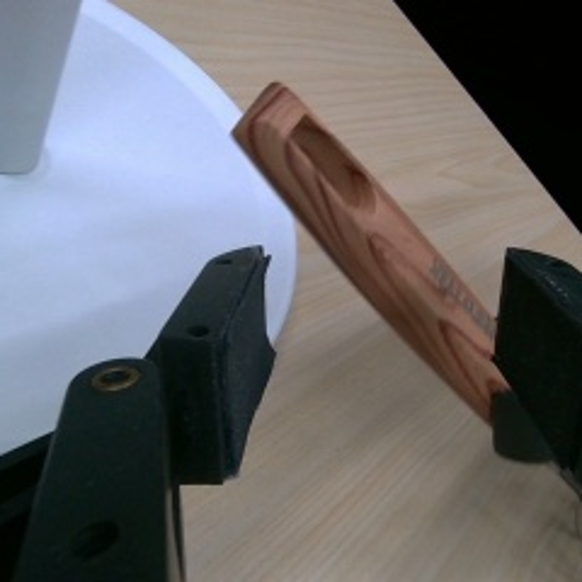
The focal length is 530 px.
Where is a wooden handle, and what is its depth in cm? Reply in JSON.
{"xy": [396, 270], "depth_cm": 11.8}
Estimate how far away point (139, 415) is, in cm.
6.5
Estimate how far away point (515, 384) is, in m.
0.10
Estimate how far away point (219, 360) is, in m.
0.08
